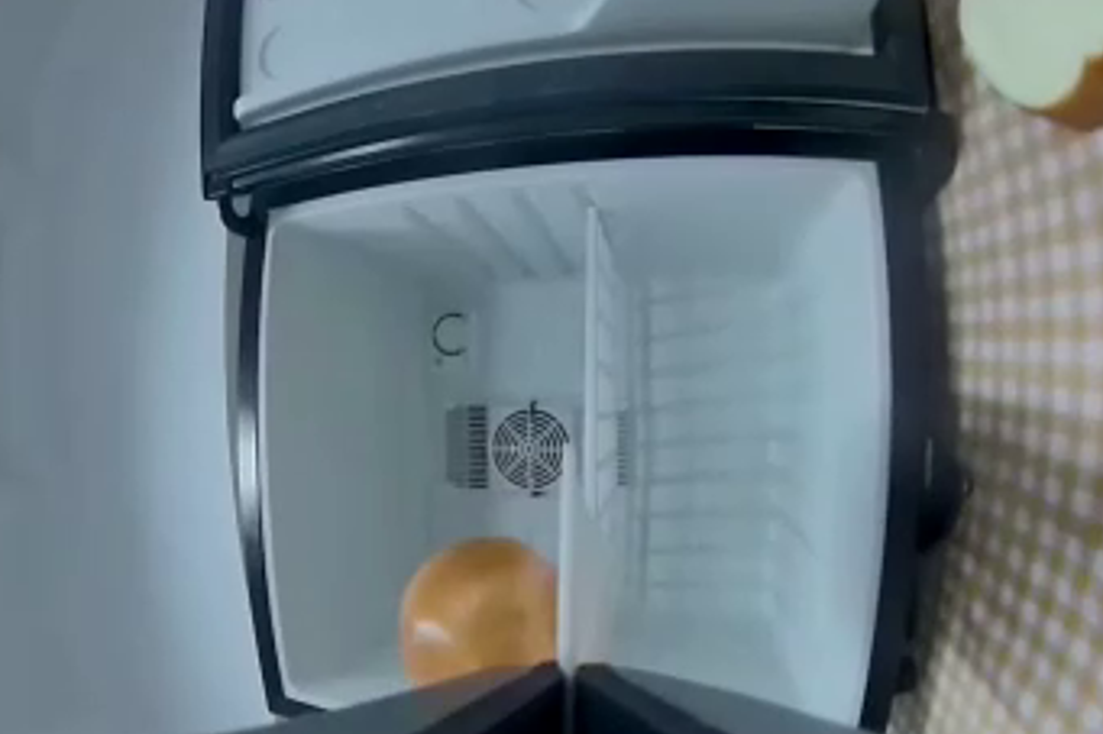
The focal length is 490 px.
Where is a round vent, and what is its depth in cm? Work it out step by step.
Position in the image: (532, 441)
Edge pixels: (512, 484), (548, 412)
Apparent size = sqrt((548 - 512)^2 + (484 - 412)^2) = 80 px
Physical size: about 8.5 cm
Depth = focal length * physical size / apparent size = 490 * 8.5 / 80 = 52.1 cm
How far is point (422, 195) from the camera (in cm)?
29.3
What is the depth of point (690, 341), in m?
0.480
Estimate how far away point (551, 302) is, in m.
0.494
